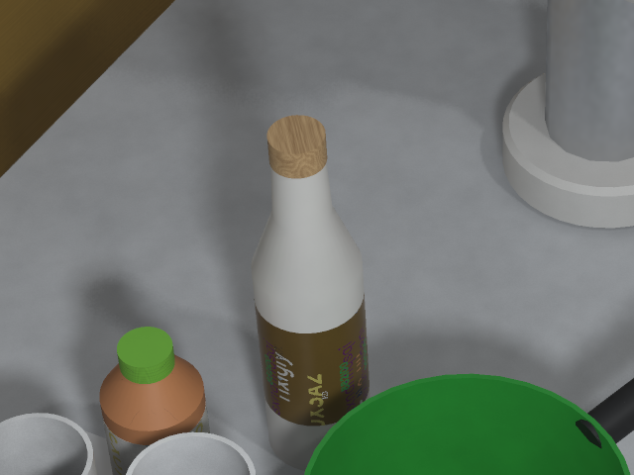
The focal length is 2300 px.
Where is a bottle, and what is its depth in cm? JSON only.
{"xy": [307, 298], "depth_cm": 121.5}
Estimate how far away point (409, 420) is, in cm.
124.2
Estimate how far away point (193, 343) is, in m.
1.390
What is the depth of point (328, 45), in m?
1.587
